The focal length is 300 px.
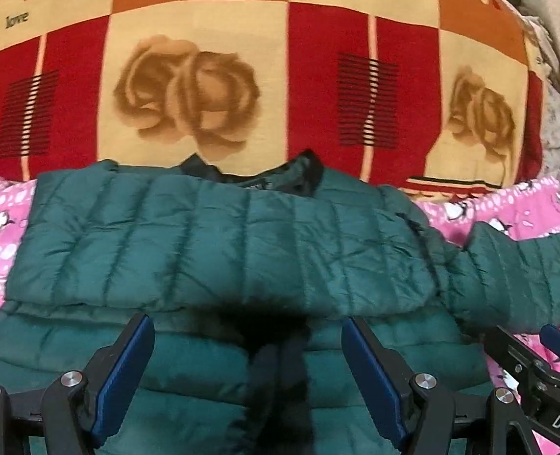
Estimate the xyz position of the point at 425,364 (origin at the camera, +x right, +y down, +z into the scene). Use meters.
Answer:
(0.130, 0.115, 0.223)

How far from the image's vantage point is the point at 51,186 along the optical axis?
0.25m

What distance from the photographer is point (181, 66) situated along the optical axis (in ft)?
1.17

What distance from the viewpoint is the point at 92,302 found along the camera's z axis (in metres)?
0.19

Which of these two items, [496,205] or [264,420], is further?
[496,205]

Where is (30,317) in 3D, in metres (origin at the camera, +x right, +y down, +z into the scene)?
(-0.193, 0.068, 0.168)

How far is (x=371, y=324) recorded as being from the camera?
0.25 meters

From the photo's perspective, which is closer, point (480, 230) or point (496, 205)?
point (480, 230)

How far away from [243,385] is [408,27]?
1.756 ft

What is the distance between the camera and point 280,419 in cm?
16.9

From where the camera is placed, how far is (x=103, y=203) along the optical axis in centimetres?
25.0

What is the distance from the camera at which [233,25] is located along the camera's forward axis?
35.0 cm

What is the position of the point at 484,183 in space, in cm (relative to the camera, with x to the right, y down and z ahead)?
(37.5, -8.4, 45.7)

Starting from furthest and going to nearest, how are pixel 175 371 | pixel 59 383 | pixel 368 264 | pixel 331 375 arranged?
pixel 368 264
pixel 331 375
pixel 175 371
pixel 59 383

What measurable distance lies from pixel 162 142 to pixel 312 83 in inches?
8.73

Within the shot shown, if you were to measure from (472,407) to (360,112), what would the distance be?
416 millimetres

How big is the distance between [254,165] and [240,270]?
212 millimetres

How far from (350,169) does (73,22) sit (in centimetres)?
49.6

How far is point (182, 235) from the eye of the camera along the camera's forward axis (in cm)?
24.3

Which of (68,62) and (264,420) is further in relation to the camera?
(68,62)

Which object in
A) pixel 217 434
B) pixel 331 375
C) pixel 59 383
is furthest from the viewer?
pixel 331 375

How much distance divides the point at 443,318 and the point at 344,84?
331 millimetres

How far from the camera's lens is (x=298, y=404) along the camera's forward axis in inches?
7.05
